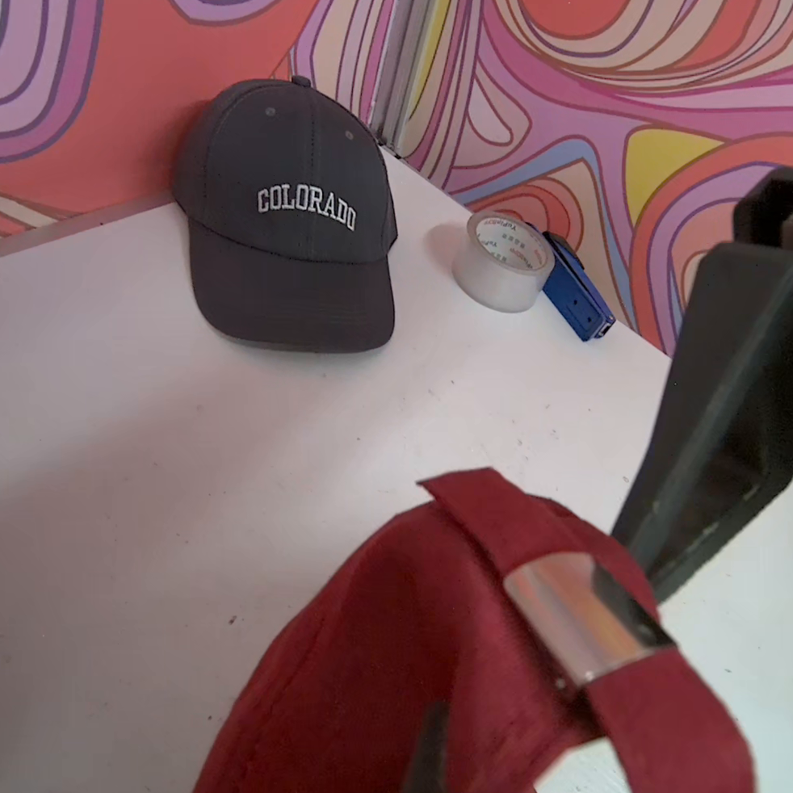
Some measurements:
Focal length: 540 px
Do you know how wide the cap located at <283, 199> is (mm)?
172 millimetres

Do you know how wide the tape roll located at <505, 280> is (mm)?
85 millimetres

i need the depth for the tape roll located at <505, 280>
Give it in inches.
21.0 inches

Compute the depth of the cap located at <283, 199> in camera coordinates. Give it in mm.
423 millimetres

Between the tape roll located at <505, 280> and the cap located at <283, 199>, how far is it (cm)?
21.7 centimetres

